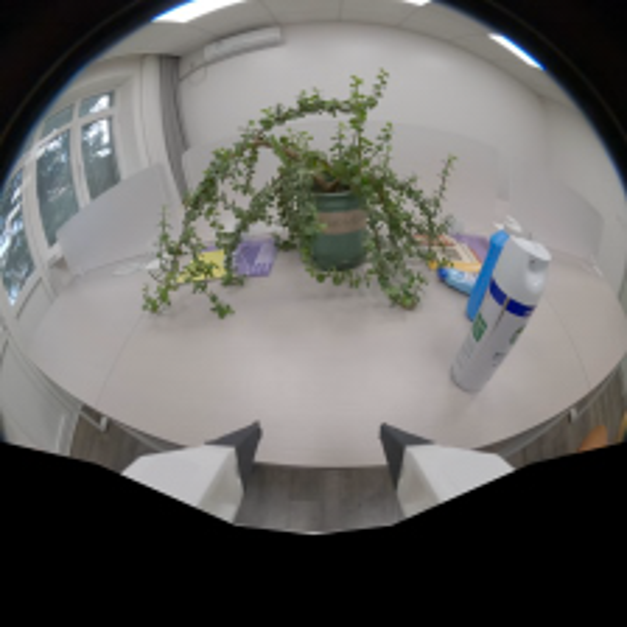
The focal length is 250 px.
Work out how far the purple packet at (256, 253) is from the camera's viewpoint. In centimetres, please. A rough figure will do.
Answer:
I'd say 59 cm.
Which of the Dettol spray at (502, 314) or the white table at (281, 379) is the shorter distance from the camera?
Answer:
The Dettol spray is nearer the lens.
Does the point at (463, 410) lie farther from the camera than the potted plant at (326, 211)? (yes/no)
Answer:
No.
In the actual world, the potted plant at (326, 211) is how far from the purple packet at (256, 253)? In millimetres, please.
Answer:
Around 249 mm, point to point.
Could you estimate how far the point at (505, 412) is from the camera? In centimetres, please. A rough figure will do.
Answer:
Roughly 24 cm from the viewpoint.
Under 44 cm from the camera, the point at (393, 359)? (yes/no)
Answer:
Yes.
